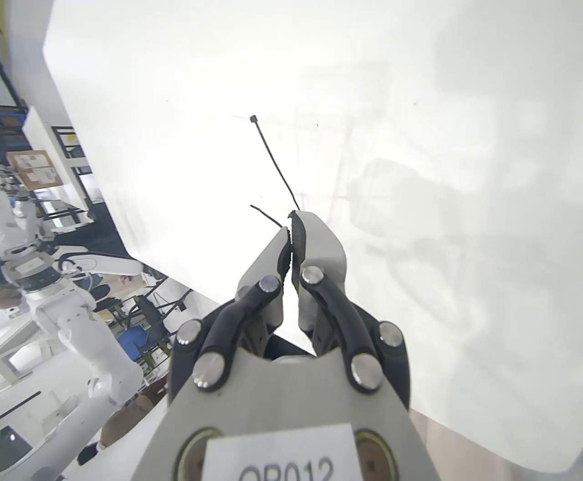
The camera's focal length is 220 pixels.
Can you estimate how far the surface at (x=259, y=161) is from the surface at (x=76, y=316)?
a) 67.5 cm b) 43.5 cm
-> a) 67.5 cm
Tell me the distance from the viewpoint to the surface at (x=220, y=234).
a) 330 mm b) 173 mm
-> a) 330 mm
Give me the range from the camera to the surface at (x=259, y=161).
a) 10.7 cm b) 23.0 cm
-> b) 23.0 cm
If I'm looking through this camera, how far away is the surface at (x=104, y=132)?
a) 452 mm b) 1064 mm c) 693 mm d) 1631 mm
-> a) 452 mm
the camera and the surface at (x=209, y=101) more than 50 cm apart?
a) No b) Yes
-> a) No
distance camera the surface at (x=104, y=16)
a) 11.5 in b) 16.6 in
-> a) 11.5 in
